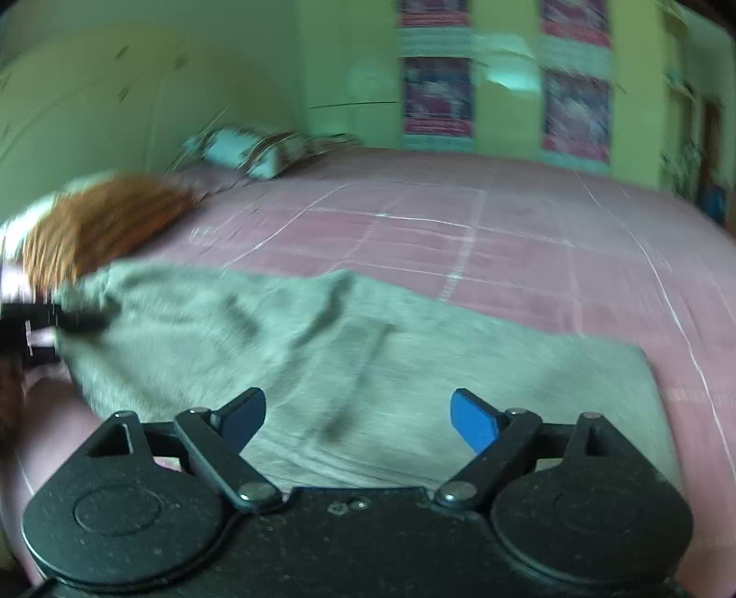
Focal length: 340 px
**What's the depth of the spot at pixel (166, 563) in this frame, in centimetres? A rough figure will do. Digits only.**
3

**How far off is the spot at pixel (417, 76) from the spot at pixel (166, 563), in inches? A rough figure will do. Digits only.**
78

